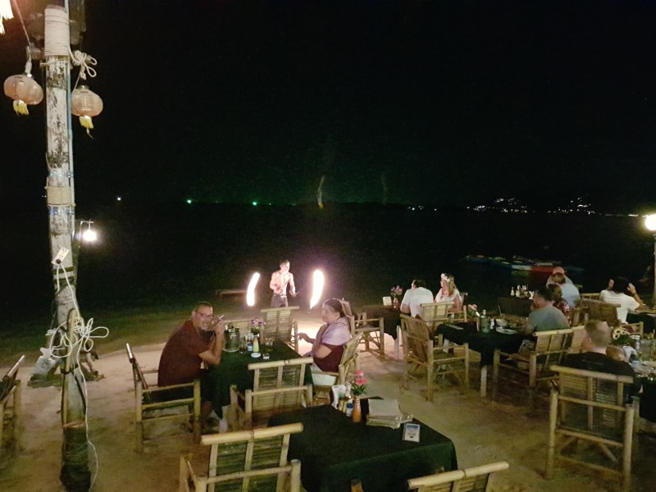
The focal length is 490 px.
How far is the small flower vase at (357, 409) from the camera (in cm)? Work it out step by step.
Edge pixels: (356, 396), (356, 423)
True span ≈ 17.3 cm
Span in pixels = 423 − 396 = 27 px
Depth = focal length × true span / span in pixels = 490 × 17.3 / 27 = 314.0 cm
